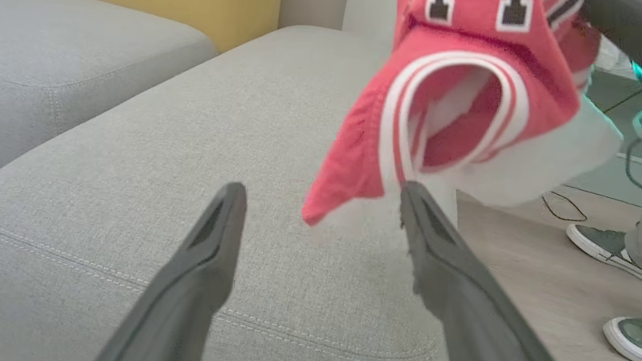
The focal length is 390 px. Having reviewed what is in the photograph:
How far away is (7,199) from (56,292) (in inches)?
4.79

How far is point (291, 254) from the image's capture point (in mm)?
388

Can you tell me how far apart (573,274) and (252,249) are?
934mm

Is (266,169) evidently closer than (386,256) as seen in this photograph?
No

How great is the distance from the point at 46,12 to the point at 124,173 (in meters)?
0.696

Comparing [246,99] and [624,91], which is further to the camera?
[624,91]

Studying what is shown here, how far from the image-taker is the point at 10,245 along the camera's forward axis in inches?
15.08

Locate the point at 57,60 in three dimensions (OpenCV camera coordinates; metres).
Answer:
(-0.474, -0.215, 0.690)

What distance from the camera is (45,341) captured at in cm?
39.9

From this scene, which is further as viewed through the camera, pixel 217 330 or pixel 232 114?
pixel 232 114

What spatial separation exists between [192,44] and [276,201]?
2.306 ft

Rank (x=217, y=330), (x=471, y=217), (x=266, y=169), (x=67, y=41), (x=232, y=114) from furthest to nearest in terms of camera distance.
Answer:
(x=471, y=217) > (x=67, y=41) > (x=232, y=114) > (x=266, y=169) > (x=217, y=330)

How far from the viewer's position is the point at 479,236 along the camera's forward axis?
1.044 metres

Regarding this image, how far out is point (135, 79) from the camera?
30.48 inches

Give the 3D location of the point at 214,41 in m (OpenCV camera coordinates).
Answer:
(-0.305, -0.398, 1.094)

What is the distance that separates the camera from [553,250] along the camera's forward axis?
1.043 m

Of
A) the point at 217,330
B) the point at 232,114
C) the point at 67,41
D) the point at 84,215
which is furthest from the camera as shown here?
the point at 67,41

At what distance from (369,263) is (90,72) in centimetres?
61.7

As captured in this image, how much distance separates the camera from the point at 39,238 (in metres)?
0.382

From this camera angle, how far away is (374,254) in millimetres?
402

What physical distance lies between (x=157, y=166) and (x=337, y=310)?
0.259 metres

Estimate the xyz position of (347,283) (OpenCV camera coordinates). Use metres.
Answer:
(0.025, 0.096, 0.375)

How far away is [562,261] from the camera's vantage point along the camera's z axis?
1.017m
